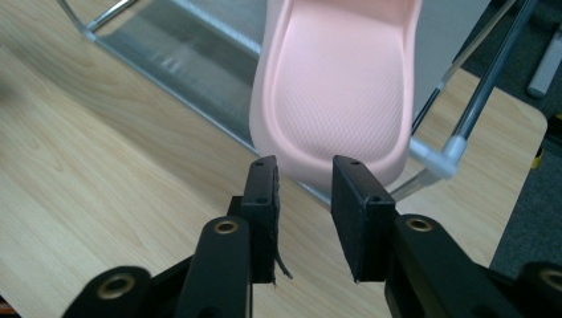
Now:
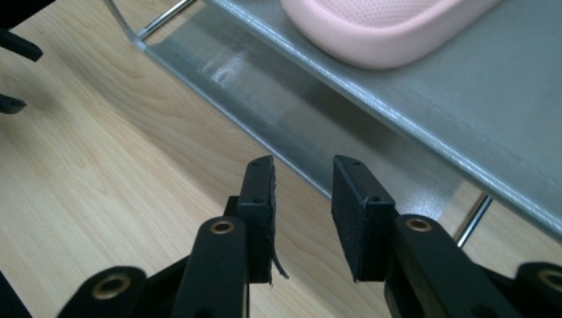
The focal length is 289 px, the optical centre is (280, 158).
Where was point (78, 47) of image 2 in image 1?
[26, 38]
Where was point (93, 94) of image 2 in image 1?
[44, 82]
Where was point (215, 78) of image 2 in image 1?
[164, 65]
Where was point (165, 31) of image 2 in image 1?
[114, 23]
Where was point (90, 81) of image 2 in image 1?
[41, 70]
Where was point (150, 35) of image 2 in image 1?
[100, 27]
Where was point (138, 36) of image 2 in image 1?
[88, 28]
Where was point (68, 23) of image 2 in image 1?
[13, 15]
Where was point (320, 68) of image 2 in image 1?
[230, 32]
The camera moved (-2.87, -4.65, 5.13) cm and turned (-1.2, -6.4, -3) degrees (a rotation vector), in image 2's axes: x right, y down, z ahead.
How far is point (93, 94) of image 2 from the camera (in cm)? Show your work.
Same point in image 1: (44, 82)
Lens distortion: small
Corrected for the turn = (44, 82) rotated by (1.2, 6.4, 3) degrees = (96, 71)
Shift in y = 71 - 94 = -23 px
Pixels from centre = 71 - 158 = -87 px
Depth = (focal length * move down - pixels from centre * move ahead) / shift = (289 * (-4.65) - (-87) * 5.13) / (-23) = (-1343.85 - (-446.31)) / (-23) = -897.54 / (-23) = 39.0 cm
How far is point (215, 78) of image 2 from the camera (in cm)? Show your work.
Same point in image 1: (164, 65)
Lens distortion: small
Corrected for the turn = (164, 65) rotated by (1.2, 6.4, 3) degrees = (204, 57)
Shift in y = 57 - 78 = -21 px
Pixels from centre = 57 - 158 = -101 px
Depth = (focal length * move down - pixels from centre * move ahead) / shift = (289 * (-4.65) - (-101) * 5.13) / (-21) = (-1343.85 - (-518.13)) / (-21) = -825.72 / (-21) = 39.3 cm
